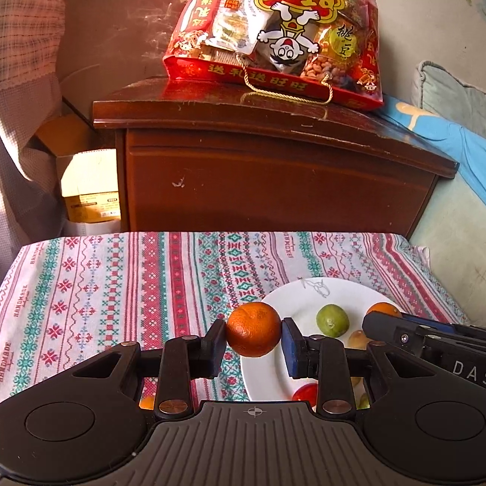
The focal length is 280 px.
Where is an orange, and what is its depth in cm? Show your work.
Location: (254, 329)
Endpoints: (253, 302), (253, 357)
Size in pixels = 357 - 302 = 55 px
Physical size: about 2.8 cm
Depth = focal length * physical size / size in pixels = 280 * 2.8 / 55 = 14.3 cm
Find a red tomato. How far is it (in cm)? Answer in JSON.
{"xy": [306, 393], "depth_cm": 19.4}
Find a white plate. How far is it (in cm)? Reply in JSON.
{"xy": [293, 299], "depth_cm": 27.8}
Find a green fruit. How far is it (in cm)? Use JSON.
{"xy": [332, 320], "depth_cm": 24.3}
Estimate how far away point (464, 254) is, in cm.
33.3
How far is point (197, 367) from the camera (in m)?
0.098
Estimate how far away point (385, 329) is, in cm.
16.1
